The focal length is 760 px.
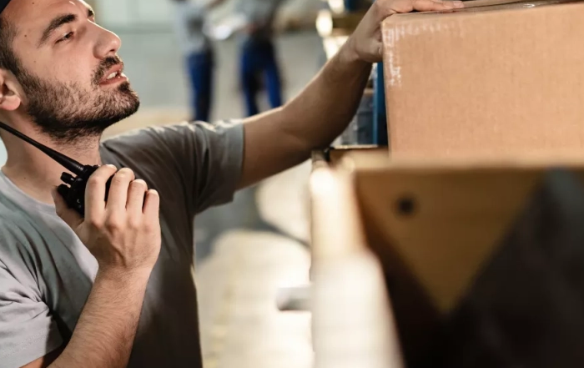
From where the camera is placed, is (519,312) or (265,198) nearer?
(519,312)

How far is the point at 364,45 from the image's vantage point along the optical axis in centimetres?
159

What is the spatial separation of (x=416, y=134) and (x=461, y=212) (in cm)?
51

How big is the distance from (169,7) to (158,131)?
20.0 metres

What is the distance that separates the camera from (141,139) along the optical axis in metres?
1.99

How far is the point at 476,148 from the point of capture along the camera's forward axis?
3.84 ft

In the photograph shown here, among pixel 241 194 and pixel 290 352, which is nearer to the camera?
pixel 290 352

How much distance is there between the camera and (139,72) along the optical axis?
1390 centimetres

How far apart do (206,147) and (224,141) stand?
0.18 ft

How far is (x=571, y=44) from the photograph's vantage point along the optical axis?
1.10m

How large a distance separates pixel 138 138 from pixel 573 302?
1.52 metres

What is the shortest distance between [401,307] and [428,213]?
0.12 metres

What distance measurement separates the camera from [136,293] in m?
1.46

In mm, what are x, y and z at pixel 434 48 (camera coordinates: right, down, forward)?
(218, -206, 1167)

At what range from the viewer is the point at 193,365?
1.77 m

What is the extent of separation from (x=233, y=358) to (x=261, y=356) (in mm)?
163

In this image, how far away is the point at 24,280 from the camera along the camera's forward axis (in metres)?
1.51

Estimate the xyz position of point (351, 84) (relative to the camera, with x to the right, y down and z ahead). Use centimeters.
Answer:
(14, -23, 180)

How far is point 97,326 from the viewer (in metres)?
1.40

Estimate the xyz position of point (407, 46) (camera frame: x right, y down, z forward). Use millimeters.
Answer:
(178, -211, 1175)

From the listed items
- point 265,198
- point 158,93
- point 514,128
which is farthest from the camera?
point 158,93

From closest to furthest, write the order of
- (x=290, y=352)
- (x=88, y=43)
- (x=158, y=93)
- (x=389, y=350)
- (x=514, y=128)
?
(x=389, y=350)
(x=514, y=128)
(x=88, y=43)
(x=290, y=352)
(x=158, y=93)

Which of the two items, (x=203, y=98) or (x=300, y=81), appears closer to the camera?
(x=203, y=98)
